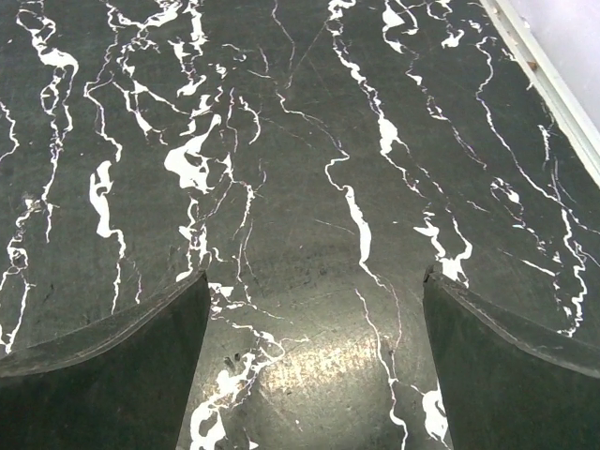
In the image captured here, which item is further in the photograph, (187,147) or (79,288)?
(187,147)

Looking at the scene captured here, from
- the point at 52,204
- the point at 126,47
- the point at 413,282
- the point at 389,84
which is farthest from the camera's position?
the point at 126,47

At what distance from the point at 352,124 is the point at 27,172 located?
203 millimetres

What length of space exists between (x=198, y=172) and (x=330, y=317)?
0.388 ft

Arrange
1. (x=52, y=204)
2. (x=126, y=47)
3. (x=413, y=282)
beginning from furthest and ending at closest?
(x=126, y=47) > (x=52, y=204) > (x=413, y=282)

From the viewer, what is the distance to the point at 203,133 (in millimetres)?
262

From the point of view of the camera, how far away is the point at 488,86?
271 mm

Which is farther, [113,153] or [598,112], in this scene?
[598,112]

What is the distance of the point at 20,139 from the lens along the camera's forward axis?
0.875 feet

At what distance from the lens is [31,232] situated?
0.237 metres

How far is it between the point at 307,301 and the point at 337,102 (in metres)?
0.136

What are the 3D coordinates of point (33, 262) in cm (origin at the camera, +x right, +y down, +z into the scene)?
(-14.6, 2.1, 22.8)

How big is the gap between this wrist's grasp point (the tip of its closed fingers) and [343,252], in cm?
7.6

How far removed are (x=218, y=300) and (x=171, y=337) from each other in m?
0.104

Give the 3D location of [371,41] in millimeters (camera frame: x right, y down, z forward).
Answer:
(52, -133, 294)

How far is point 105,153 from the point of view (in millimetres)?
259

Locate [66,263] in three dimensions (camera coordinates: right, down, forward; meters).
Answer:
(-0.128, 0.021, 0.227)

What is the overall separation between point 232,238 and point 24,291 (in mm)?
113

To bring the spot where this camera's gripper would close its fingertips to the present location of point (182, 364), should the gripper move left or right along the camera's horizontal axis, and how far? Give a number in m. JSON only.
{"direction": "left", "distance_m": 0.040}

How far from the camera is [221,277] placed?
21.9 cm

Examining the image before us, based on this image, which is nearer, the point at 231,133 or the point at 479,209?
the point at 479,209

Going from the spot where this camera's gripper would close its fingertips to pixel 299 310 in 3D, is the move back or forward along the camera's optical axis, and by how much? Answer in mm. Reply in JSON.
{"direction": "forward", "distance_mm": 61}

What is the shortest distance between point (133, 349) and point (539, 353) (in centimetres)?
8.3

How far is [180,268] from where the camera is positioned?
223 mm

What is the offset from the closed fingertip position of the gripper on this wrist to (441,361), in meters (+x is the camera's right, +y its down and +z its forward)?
(0.039, 0.022, -0.024)

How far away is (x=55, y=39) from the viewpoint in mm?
307

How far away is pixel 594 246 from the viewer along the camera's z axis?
0.714ft
